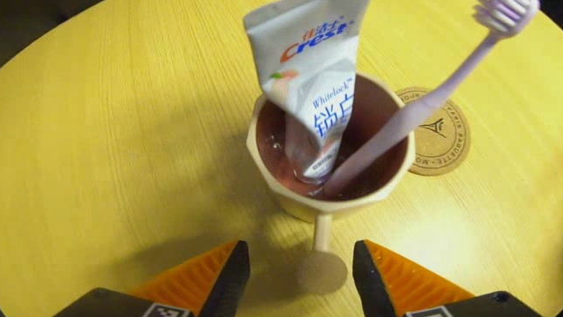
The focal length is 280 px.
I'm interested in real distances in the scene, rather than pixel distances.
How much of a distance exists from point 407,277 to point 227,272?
0.082 metres

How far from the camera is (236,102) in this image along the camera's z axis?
249 mm

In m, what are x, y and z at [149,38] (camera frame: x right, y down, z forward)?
(-0.165, -0.157, 0.280)

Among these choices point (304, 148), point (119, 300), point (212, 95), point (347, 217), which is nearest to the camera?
point (119, 300)

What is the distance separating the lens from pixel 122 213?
0.718ft

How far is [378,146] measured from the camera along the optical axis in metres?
0.134

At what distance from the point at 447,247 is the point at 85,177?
0.341 meters

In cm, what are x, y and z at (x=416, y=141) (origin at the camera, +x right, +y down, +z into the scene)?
(12.0, -1.4, 22.6)

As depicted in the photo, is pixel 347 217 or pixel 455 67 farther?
pixel 455 67

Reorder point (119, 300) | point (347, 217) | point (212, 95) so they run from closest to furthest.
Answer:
point (119, 300) < point (347, 217) < point (212, 95)

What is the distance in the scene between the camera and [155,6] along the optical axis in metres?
0.299

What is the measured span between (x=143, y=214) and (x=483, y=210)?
0.300 meters

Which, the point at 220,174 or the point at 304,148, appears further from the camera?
the point at 220,174

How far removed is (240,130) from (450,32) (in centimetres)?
29.3

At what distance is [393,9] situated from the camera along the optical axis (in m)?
0.283

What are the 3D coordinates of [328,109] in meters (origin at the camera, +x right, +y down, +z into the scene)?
(0.021, -0.025, 0.122)

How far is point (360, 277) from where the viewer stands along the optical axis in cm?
12.7

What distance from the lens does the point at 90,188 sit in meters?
0.226

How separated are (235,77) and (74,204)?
22.4cm

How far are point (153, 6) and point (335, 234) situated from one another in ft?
1.256

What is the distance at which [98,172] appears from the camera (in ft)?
0.757

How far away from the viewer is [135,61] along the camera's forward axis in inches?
10.65
